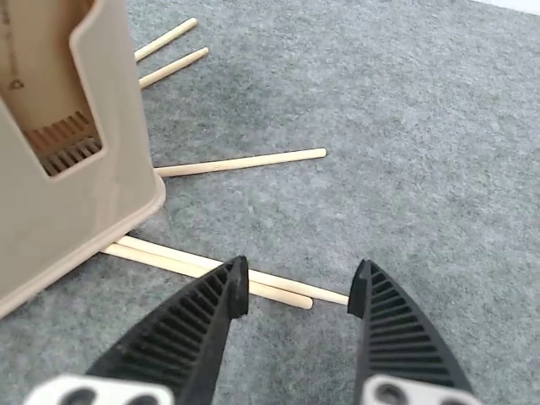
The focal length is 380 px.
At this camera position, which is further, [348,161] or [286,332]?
[348,161]

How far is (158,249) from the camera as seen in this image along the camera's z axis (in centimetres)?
19.0

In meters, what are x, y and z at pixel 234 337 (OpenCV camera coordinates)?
(-0.015, 0.062, 0.174)

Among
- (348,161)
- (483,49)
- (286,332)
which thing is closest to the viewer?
(286,332)

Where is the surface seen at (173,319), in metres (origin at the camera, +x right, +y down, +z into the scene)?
(-0.024, 0.031, 0.098)

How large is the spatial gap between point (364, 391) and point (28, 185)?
0.411 ft

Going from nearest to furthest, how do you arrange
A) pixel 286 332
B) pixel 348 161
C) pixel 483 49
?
pixel 286 332, pixel 348 161, pixel 483 49

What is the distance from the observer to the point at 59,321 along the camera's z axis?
0.171m

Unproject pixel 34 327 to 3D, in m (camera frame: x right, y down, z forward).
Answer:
(-0.102, 0.056, 0.169)

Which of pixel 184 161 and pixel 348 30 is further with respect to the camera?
pixel 348 30

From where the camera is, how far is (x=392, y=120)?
258 mm

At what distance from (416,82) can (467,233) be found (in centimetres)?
12.5

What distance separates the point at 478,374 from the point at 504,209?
0.098 m

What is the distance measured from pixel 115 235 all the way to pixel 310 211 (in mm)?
101

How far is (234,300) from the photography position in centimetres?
12.1

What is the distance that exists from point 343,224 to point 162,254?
9.6 centimetres

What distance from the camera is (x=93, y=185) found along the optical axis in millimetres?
157

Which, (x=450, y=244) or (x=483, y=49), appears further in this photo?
(x=483, y=49)

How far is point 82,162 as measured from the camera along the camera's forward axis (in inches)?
5.75

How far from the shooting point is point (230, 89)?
262mm

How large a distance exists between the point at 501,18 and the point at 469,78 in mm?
104

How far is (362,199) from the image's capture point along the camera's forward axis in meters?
0.220

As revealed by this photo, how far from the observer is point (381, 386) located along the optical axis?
0.239 feet
